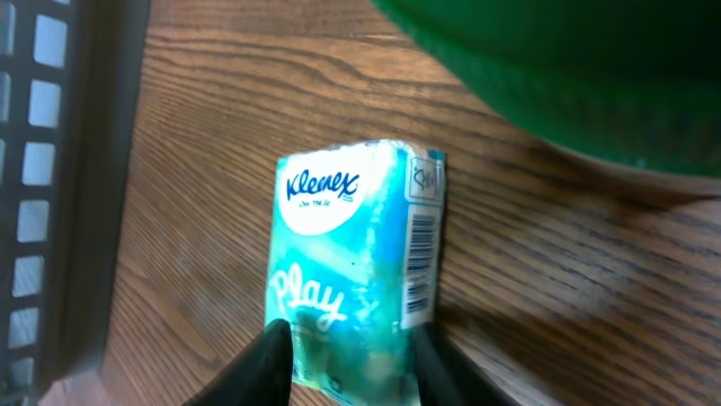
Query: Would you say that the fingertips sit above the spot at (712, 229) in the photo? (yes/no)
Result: no
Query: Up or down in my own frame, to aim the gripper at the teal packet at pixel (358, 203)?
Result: up
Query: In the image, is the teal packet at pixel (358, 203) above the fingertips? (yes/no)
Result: yes
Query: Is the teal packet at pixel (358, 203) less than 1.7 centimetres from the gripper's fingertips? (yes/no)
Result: no
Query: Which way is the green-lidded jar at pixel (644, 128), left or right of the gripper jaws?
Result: right
